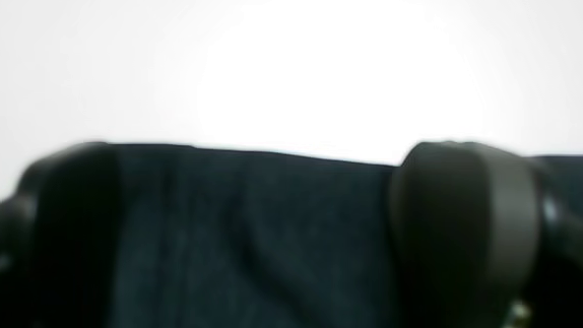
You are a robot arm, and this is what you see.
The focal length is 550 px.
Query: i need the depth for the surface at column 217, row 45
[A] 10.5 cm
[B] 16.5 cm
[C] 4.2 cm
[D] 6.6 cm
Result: B
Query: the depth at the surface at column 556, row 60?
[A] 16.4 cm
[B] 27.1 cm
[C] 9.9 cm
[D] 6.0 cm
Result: A
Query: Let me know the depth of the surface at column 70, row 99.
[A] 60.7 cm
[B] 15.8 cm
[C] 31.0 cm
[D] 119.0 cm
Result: B
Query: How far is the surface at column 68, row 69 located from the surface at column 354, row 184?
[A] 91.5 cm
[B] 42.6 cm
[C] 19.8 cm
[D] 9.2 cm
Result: D
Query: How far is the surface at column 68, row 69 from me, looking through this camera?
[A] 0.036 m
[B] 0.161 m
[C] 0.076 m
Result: B
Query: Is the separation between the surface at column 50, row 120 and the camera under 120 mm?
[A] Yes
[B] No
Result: B
